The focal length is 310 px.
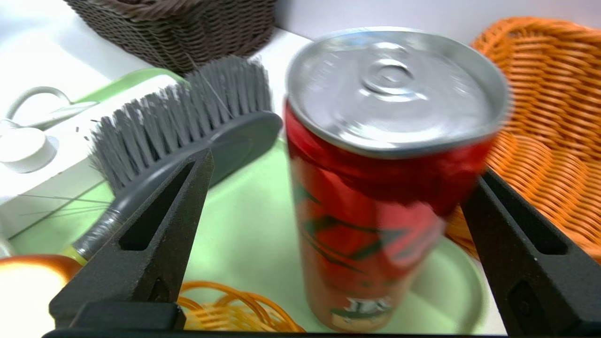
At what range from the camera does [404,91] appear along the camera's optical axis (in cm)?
7.4

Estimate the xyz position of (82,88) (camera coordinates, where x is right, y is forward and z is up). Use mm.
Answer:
(-246, 336, 92)

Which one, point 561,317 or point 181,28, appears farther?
point 181,28

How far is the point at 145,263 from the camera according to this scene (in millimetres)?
68

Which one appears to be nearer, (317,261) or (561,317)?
(561,317)

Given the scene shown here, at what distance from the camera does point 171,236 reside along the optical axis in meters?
0.08

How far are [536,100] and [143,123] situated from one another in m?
0.30

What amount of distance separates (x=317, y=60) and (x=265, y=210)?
6.22 inches

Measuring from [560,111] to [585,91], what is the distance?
1.9 centimetres

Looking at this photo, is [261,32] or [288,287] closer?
[288,287]

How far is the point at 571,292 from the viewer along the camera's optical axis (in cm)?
6.1

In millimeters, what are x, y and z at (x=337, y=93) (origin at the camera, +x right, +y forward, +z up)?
(9, 76, 19)

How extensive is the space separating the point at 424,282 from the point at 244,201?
13.6 centimetres

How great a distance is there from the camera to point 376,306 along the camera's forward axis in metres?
0.13

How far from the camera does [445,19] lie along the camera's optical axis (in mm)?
270

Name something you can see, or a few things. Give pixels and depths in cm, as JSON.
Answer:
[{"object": "red can", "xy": [375, 187], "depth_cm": 7.1}]

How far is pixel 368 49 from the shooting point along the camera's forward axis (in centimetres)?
8.7

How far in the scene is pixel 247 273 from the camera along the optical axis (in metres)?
0.20
